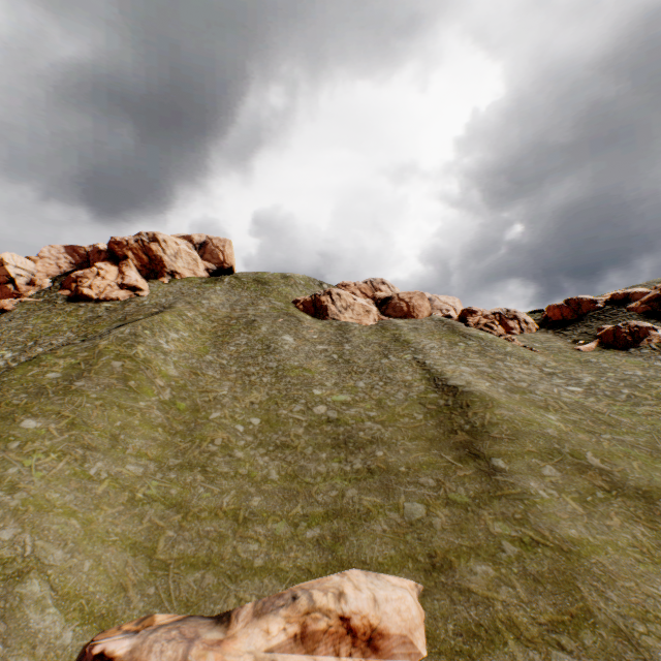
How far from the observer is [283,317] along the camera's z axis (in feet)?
180

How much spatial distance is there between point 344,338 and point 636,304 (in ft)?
140

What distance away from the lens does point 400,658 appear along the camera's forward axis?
36.7ft

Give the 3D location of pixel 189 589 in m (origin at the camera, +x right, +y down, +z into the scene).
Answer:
(-6.02, 11.05, 14.12)

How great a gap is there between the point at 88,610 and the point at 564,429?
2848cm

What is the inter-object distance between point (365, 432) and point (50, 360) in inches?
1131

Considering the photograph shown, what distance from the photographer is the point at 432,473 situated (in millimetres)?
20422

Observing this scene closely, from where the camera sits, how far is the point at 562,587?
12969 millimetres

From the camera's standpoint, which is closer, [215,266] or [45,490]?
[45,490]

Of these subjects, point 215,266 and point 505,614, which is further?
point 215,266

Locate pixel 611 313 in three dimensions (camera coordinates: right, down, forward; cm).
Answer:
(4298, -260, 5047)

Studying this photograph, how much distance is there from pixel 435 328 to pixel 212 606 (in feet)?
143

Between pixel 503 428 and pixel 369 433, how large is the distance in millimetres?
9612

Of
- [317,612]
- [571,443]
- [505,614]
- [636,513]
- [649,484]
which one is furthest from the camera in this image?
[571,443]

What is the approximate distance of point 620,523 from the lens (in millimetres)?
16062

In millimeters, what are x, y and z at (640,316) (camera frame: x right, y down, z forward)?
(43813, -1968, 46656)

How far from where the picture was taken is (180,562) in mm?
15312

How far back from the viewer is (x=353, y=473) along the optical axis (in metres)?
21.3

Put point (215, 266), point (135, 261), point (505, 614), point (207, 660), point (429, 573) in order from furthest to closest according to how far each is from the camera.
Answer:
point (215, 266), point (135, 261), point (429, 573), point (505, 614), point (207, 660)

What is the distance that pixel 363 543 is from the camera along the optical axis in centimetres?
1619

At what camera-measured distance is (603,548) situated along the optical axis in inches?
575

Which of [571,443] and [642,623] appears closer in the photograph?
[642,623]

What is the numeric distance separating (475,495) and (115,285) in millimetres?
66811
